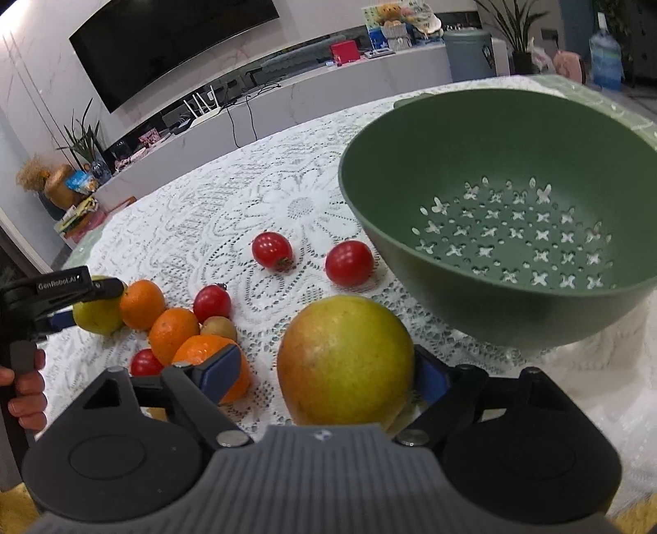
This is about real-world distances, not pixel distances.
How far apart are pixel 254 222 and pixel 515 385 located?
277 mm

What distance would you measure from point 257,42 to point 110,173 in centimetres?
134.0

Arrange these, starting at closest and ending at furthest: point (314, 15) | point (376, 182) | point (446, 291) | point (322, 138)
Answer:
point (446, 291) < point (376, 182) < point (322, 138) < point (314, 15)

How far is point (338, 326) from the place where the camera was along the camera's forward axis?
12.0 cm

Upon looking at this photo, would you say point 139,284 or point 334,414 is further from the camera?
point 139,284

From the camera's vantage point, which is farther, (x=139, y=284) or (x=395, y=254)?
(x=139, y=284)

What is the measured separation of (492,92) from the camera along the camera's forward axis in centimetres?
17.5

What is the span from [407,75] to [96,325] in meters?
1.700

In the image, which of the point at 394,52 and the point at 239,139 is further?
the point at 239,139

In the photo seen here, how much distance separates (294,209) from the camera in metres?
0.294

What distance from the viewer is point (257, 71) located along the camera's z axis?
1524 millimetres

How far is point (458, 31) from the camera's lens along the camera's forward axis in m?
1.025

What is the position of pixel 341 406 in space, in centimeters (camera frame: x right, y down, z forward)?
(0.7, 4.8, 10.8)

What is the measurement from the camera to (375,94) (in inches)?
55.93

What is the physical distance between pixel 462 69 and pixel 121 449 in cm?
169.1

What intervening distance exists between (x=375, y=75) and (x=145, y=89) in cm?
140.6

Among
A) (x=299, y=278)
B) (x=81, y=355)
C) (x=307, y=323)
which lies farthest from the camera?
(x=81, y=355)

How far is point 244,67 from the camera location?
58.46 inches

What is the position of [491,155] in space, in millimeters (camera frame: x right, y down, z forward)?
(132, -95, 203)

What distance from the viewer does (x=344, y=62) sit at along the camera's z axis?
1.378 metres

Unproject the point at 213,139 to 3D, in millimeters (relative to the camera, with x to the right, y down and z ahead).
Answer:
(-625, -772, 1542)

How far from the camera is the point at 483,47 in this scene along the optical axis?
0.995m

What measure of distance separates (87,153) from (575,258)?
7.966 feet
